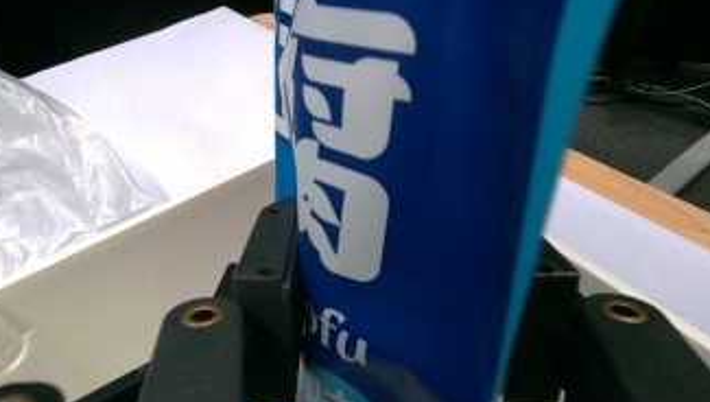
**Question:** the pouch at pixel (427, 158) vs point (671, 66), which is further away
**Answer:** point (671, 66)

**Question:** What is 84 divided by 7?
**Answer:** 84 divided by 7 is 12.

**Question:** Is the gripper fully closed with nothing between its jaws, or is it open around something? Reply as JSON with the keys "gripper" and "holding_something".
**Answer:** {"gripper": "open around an object", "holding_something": true}

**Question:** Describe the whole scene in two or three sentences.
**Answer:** A black gripper has its two jaws on either side of a blue package with large pale lettering. Behind it are a pale tray or box, white paper and some crinkly clear plastic. A wooden edge and a dark floor area with cables can be seen in the background.

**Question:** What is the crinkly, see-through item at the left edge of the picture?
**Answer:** It looks like a clear plastic bag or wrapping.

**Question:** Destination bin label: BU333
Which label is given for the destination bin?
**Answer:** The destination bin label is BU333.

